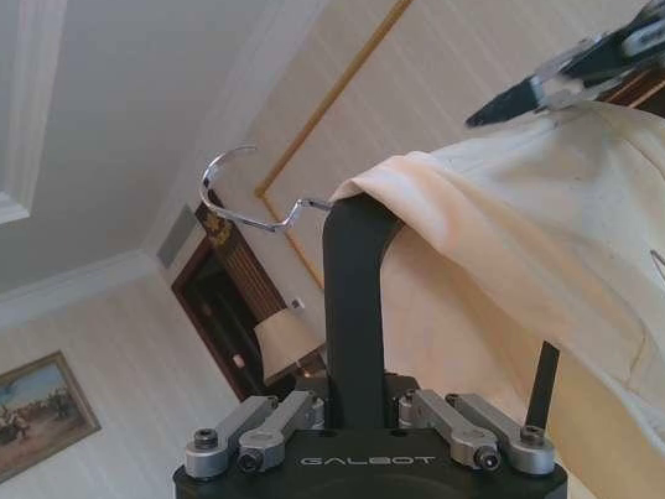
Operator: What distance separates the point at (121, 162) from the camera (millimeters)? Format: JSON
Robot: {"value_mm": 2798}
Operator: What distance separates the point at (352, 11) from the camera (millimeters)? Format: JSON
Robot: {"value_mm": 2160}
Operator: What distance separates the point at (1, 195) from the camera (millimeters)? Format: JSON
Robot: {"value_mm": 2591}
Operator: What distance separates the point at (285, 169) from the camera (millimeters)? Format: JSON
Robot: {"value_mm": 2714}
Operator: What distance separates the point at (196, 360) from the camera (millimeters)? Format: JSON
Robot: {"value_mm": 3831}
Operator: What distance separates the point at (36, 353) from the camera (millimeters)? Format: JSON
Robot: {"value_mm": 3239}
